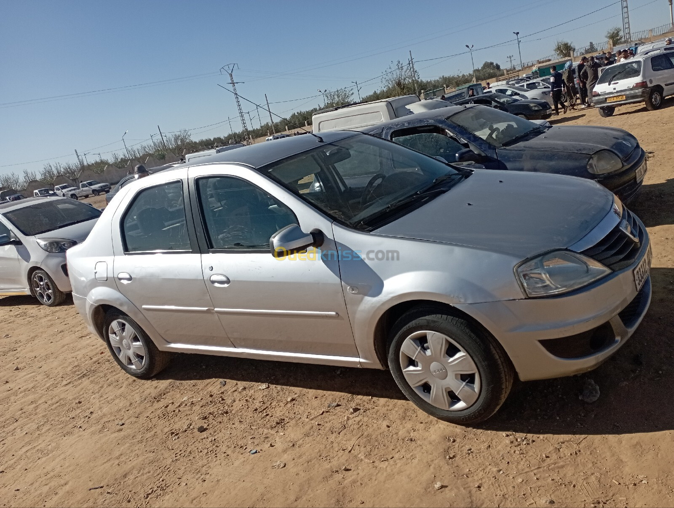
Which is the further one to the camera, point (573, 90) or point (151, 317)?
point (573, 90)

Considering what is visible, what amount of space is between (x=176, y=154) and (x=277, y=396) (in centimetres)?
7695

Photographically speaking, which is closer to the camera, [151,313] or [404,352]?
[404,352]

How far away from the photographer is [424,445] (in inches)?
117

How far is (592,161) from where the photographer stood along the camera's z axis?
5.66 meters

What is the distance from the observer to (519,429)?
115 inches

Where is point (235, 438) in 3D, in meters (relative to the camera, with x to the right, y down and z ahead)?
(-0.67, 1.22, 3.54)

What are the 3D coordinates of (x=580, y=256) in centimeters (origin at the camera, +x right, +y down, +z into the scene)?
(123, 1, 270)

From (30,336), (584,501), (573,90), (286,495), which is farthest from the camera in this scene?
(573,90)

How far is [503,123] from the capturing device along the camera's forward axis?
22.5 ft

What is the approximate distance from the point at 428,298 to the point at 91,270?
10.2 ft

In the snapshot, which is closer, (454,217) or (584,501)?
(584,501)

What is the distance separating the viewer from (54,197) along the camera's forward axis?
30.4 feet

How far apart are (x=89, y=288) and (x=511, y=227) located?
354cm

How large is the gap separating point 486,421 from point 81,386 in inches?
149

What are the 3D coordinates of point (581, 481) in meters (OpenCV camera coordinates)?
(1.12, 1.04, 2.46)

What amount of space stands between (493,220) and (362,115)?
774cm

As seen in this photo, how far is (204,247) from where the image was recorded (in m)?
3.76

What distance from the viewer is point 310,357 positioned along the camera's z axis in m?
3.53

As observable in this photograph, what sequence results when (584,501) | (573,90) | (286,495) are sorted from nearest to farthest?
(584,501) < (286,495) < (573,90)

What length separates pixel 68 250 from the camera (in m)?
4.91

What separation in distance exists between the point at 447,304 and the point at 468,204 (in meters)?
0.79

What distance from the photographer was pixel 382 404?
347cm
